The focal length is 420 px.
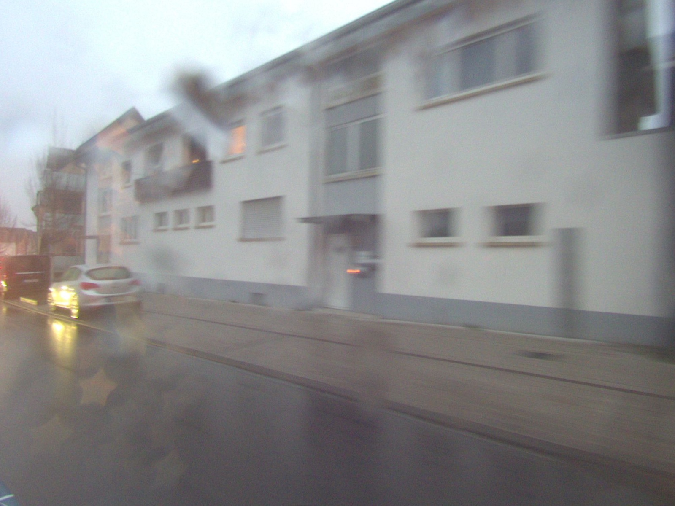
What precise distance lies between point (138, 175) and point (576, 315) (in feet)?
60.6

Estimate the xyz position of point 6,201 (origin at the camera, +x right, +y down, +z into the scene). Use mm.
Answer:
(-28460, -4315, 34052)

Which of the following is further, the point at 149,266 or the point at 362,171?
the point at 149,266

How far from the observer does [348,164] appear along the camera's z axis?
36.7 feet

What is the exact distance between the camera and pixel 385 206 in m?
10.4

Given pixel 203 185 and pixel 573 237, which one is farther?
pixel 203 185

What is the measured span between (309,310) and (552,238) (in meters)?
6.27

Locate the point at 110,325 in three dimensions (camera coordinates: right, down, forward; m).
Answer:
(-6.04, 1.87, 10.76)

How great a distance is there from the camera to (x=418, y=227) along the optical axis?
32.3 feet

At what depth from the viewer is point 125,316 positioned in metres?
11.3

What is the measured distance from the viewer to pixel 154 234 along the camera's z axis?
1814 centimetres

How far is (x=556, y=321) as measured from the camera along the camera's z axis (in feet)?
26.3

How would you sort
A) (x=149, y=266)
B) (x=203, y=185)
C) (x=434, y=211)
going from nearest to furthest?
1. (x=434, y=211)
2. (x=203, y=185)
3. (x=149, y=266)

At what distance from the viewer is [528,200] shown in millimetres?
8318

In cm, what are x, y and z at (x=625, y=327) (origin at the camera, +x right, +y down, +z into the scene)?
(471, 120, 734)

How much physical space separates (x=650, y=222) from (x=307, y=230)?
300 inches

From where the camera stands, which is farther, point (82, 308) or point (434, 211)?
point (82, 308)

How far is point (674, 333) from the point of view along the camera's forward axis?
6.96 meters

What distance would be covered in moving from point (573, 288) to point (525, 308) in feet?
2.95

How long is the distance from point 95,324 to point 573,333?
425 inches

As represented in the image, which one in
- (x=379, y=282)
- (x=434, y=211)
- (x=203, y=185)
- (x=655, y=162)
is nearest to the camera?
(x=655, y=162)

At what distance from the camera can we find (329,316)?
11.3 meters

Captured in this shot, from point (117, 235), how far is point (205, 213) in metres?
7.57
